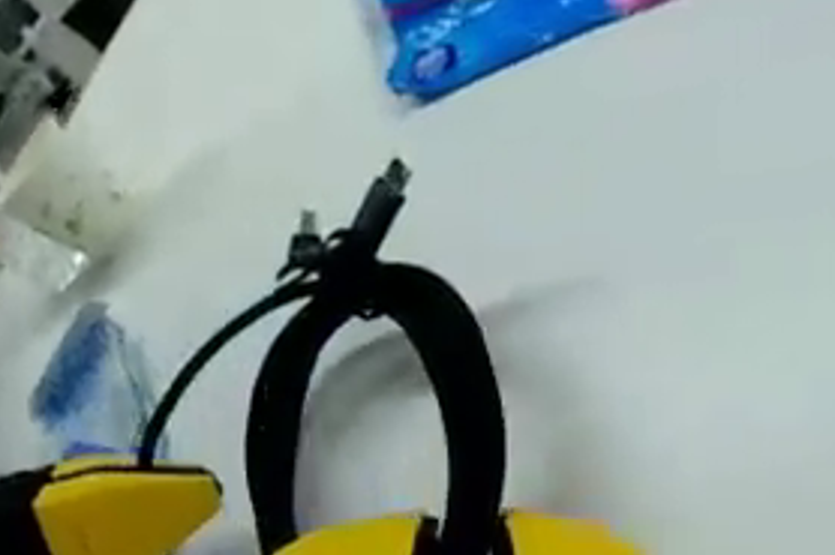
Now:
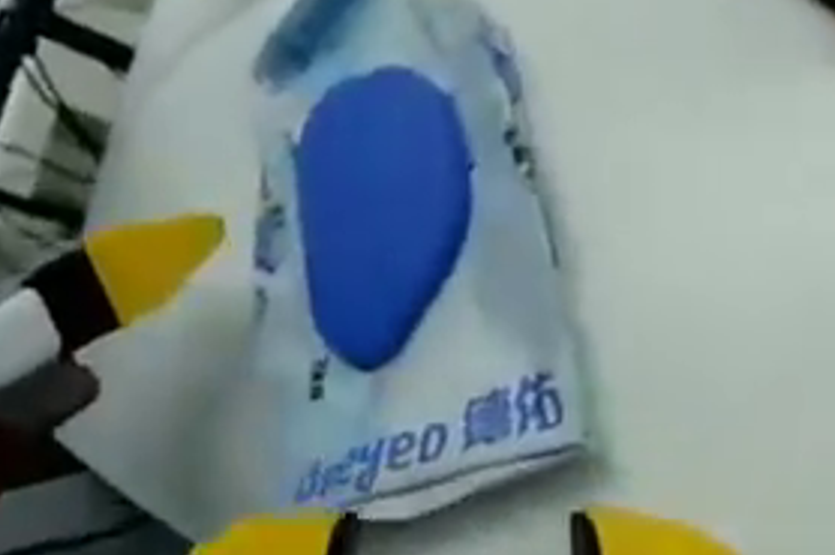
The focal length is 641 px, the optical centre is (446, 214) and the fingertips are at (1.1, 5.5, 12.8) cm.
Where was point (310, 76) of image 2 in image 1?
[65, 426]
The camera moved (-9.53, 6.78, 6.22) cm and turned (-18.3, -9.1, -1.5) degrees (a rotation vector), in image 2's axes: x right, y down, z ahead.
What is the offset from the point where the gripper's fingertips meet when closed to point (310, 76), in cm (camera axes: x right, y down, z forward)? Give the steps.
Match in image 1: (65, 426)
Lens distortion: too large to triangulate
Depth ≈ 26.4 cm
Right of the camera ≈ -5.8 cm
Down from the camera ≈ -5.9 cm
From the fingertips = (right, down, depth) - fingertips = (-5.8, -5.9, 26.4) - (1.1, 5.5, 12.8) = (-6.9, -11.4, 13.6) cm
Between the fingers? no
